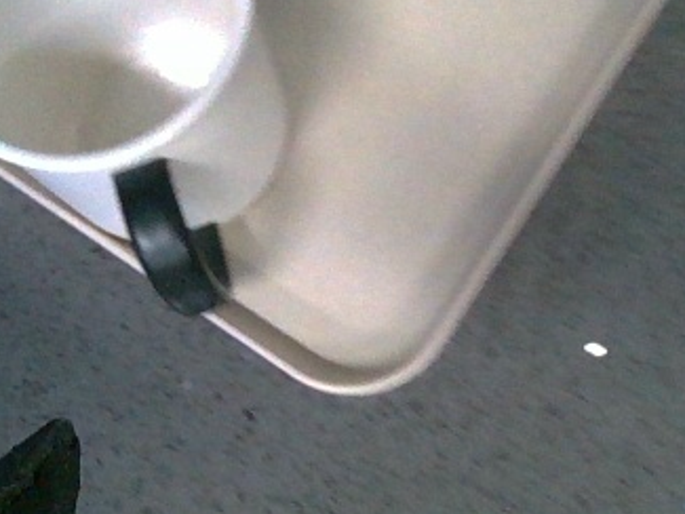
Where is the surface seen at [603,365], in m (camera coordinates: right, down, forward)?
(0.087, 0.036, 0.277)

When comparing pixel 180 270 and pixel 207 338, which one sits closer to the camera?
pixel 180 270

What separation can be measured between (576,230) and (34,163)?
0.178 metres

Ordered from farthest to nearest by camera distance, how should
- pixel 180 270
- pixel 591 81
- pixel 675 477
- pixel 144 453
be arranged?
pixel 591 81 → pixel 144 453 → pixel 675 477 → pixel 180 270

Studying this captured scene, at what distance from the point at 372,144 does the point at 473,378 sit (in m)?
0.093

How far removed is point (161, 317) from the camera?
299mm

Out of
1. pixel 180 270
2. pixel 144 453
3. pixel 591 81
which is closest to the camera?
pixel 180 270

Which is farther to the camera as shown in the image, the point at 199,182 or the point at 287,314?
the point at 287,314

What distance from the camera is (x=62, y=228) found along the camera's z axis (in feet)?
1.033

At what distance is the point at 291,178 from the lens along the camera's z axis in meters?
0.309

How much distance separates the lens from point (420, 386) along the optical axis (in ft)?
0.925

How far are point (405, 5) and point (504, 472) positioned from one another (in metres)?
0.180

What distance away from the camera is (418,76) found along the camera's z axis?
31.6 centimetres

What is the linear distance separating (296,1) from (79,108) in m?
0.094

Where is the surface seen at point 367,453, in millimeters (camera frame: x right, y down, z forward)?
(8, 65, 277)

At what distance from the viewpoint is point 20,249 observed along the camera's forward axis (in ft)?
1.030

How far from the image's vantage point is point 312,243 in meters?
0.301

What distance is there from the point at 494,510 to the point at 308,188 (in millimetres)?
129

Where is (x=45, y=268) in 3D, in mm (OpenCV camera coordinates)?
(-109, 4, 311)

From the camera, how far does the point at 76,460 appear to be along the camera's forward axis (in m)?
0.101

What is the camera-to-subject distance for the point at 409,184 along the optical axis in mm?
304

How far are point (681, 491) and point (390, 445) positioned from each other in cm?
9.3
